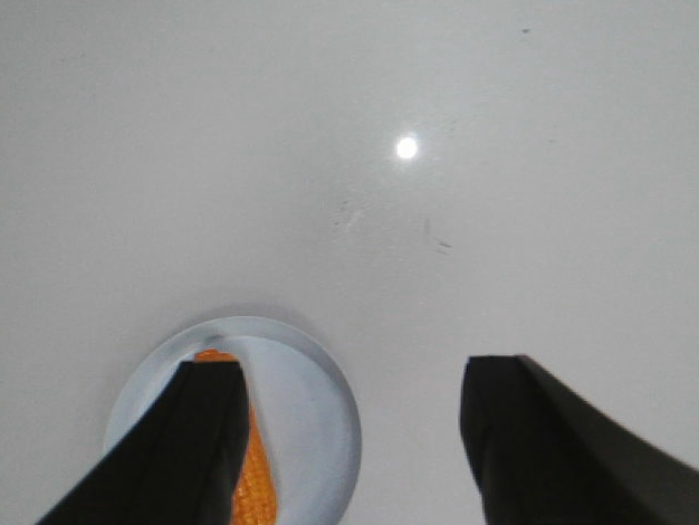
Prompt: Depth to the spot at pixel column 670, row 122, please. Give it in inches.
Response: 19.1

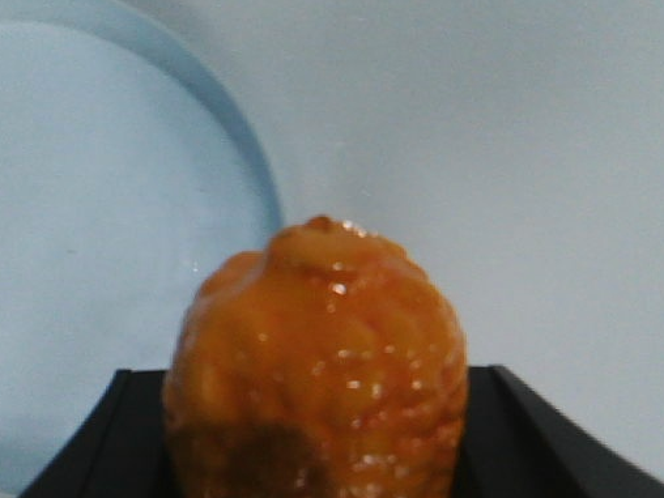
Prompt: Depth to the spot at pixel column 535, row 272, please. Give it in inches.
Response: 9.8

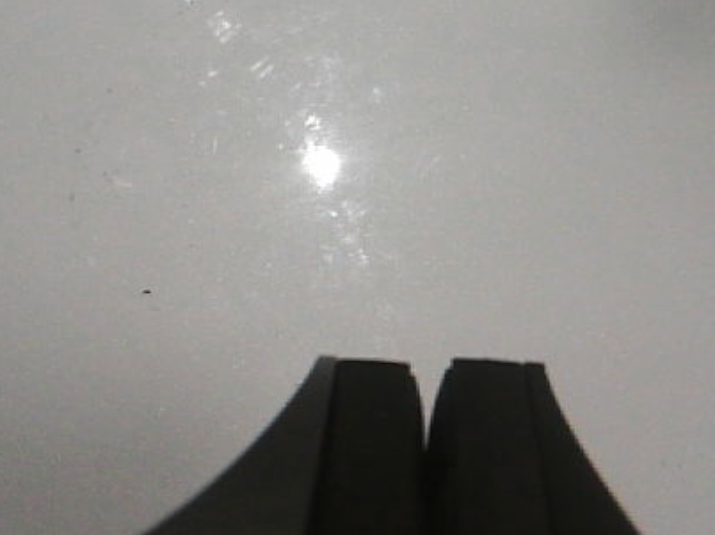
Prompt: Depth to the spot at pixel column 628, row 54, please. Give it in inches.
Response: 13.4

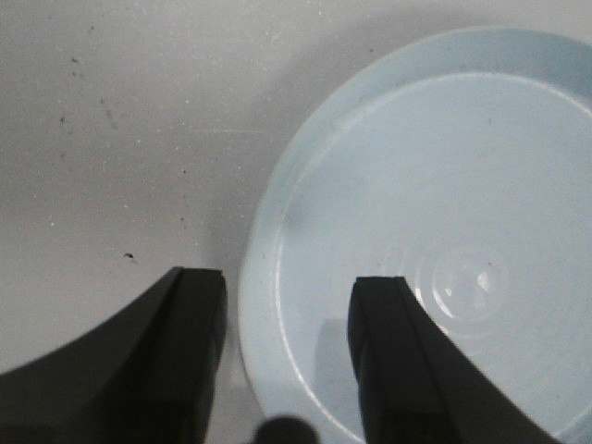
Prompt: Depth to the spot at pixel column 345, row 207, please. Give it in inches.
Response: 6.9

